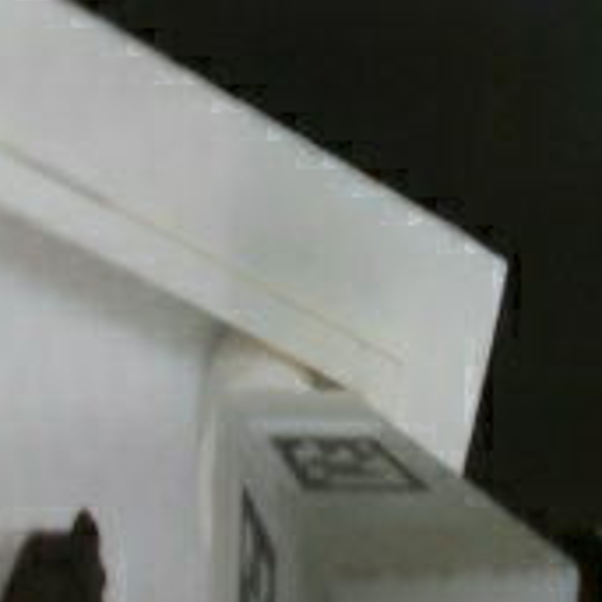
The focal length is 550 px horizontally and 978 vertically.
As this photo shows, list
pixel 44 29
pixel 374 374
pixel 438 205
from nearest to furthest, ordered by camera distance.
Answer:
pixel 44 29
pixel 374 374
pixel 438 205

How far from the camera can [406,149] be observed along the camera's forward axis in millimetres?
157

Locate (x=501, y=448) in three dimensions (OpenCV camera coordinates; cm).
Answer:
(6.1, 2.5, 17.3)

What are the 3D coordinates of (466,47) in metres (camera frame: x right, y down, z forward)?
(0.046, -0.039, 0.155)

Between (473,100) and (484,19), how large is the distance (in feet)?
0.041

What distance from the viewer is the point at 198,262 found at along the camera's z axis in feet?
0.409

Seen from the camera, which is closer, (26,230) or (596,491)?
(26,230)

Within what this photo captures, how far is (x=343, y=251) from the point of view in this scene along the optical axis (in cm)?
12.9

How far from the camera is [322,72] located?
15.0 centimetres

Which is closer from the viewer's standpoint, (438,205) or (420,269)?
(420,269)

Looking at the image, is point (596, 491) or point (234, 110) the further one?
point (596, 491)

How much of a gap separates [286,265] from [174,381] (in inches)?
1.76

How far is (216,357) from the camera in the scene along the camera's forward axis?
15.1cm

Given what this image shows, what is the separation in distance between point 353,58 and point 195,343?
0.203 ft

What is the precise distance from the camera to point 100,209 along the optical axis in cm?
12.0

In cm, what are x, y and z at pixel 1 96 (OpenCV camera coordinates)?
(-6.3, -2.4, 11.5)

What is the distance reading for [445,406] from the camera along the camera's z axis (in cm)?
13.9

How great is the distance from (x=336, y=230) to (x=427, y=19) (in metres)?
0.050

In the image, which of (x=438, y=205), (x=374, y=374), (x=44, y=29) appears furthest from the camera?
(x=438, y=205)

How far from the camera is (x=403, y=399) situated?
13.7 centimetres

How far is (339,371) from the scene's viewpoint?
133mm

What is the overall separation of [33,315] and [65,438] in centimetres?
2.1

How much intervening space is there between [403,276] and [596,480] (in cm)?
8.9
